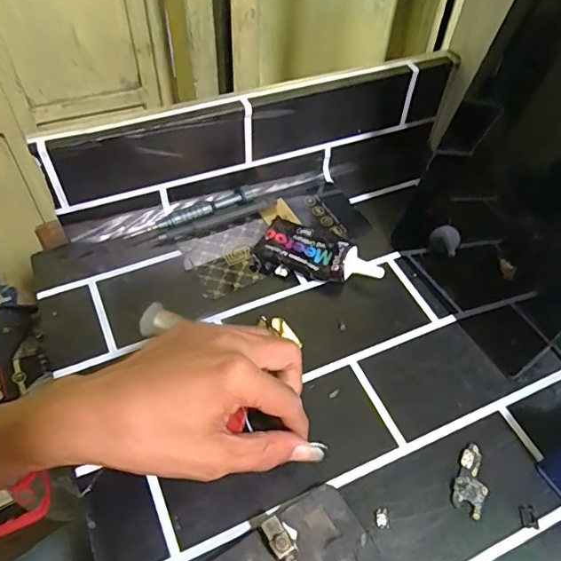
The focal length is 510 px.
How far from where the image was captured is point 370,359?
362mm

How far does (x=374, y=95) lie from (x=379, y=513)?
1.069 ft

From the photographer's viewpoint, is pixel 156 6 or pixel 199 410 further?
pixel 156 6

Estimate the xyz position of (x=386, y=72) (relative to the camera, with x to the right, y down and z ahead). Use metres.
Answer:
(0.089, -0.174, 0.423)

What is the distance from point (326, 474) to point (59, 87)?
2.872ft

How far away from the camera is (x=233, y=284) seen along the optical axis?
39.7 centimetres

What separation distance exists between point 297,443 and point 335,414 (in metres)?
0.057

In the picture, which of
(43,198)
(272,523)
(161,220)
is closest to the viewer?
(272,523)

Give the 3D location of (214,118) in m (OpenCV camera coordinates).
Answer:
(-0.050, -0.123, 0.385)

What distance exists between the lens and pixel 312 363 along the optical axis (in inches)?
13.97

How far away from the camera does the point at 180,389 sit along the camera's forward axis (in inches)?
9.69

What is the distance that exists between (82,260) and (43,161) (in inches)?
3.27

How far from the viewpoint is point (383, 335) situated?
0.373 metres

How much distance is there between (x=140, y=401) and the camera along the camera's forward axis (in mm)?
243

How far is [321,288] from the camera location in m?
0.397

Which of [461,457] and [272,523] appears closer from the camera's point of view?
[272,523]

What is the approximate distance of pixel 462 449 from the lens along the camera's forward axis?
323mm

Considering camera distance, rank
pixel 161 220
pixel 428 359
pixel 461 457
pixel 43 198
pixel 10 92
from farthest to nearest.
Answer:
pixel 43 198 → pixel 10 92 → pixel 161 220 → pixel 428 359 → pixel 461 457

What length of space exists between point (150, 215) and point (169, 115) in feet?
0.281

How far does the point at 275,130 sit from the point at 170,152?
0.292 ft

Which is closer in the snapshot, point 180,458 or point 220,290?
point 180,458

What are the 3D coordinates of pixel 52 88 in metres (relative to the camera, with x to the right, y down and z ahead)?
(-0.408, -0.344, 0.908)

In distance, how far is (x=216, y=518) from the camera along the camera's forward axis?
29.3cm
